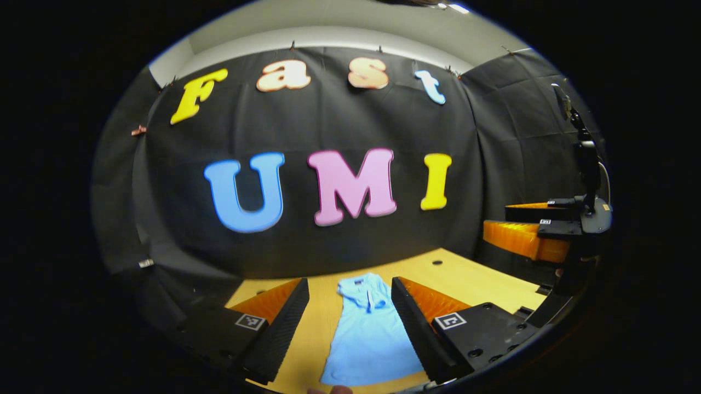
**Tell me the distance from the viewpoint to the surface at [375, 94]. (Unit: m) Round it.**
Around 0.67 meters.

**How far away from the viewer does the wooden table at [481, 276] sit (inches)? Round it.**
That's 20 inches.

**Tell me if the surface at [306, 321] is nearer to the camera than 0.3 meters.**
No

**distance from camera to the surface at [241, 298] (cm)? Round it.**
It's 54 centimeters away.

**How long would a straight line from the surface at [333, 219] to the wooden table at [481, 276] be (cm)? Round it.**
Around 70 centimeters, point to point.

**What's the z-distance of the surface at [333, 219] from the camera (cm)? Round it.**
Somewhere near 69 centimeters.

